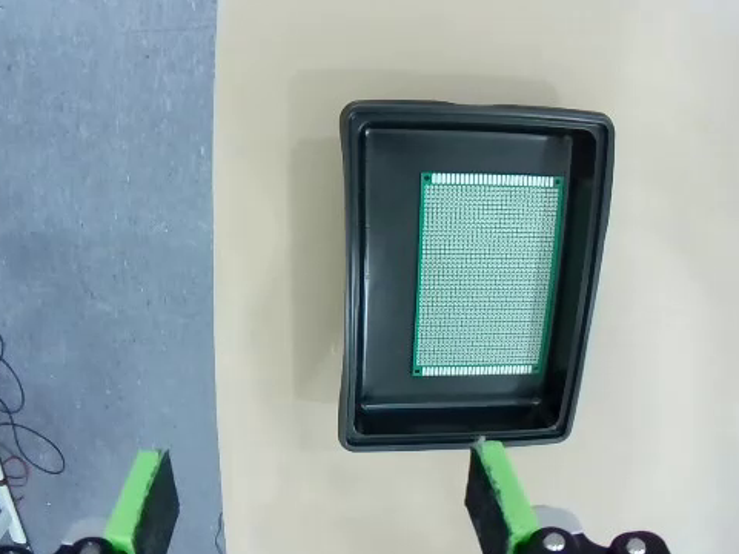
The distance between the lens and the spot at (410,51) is 11in.
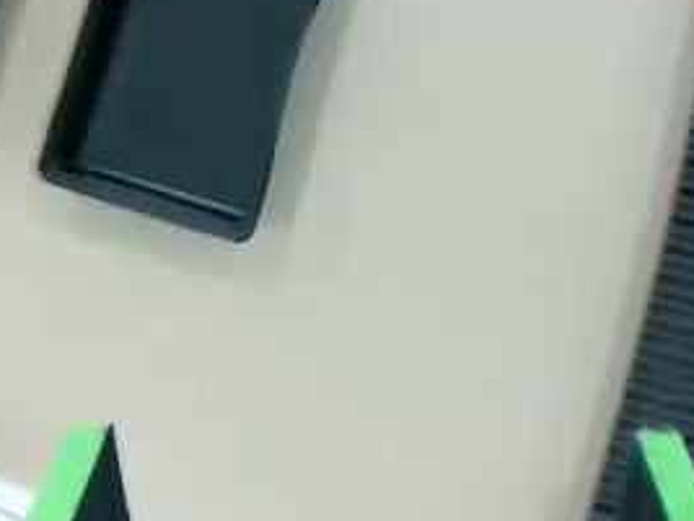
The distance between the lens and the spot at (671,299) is 18in.
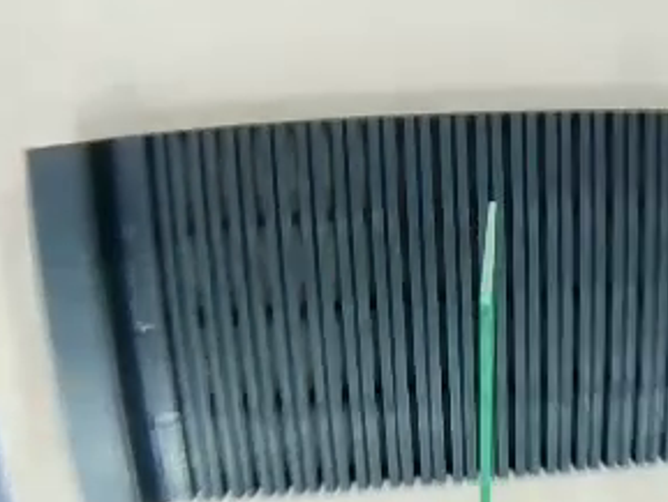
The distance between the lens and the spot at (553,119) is 14in.
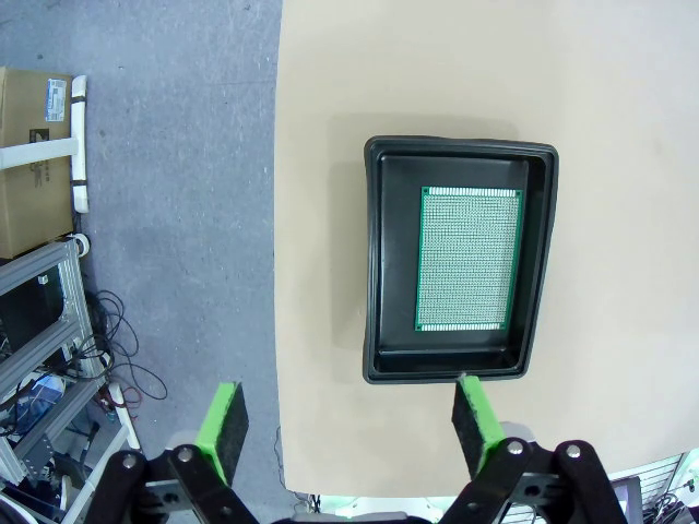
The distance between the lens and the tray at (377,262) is 11in.
